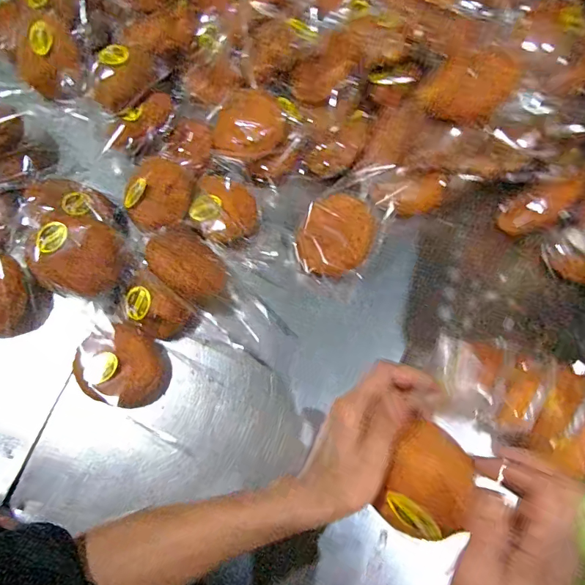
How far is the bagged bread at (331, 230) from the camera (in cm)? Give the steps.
Edge pixels: (337, 192), (337, 278)
Real size ≈ 10.6 cm
Size in pixels = 278 − 192 = 86 px
Focal length ≈ 420 px
Depth = focal length × real size ÷ size in pixels = 420 × 10.6 ÷ 86 = 51.8 cm
